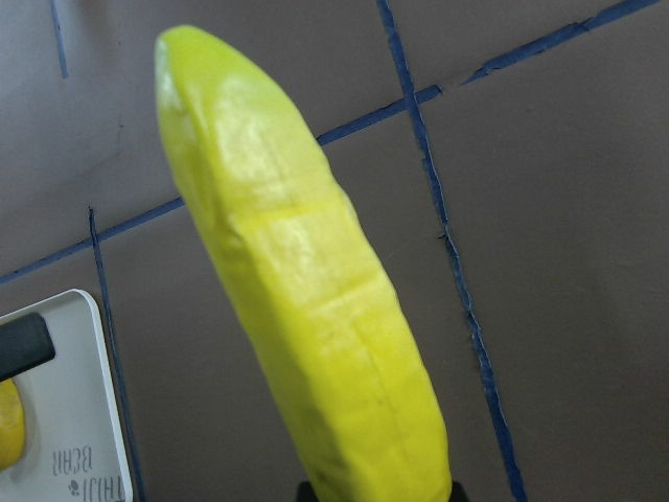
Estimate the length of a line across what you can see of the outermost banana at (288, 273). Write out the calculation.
Real size ≈ 4.3 cm
Endpoints: (231, 300), (365, 239)
Size in the image = √((365 − 231)² + (300 − 239)²) = 147 px
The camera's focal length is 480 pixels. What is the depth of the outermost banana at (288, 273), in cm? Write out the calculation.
Depth = focal length × real size ÷ size in the image = 480 × 4.3 ÷ 147 = 14.0 cm
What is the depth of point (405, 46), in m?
0.392
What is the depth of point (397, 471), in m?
0.129
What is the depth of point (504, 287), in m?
0.357
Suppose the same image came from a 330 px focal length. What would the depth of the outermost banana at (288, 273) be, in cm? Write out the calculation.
Depth = focal length × real size ÷ size in the image = 330 × 4.3 ÷ 147 = 9.7 cm
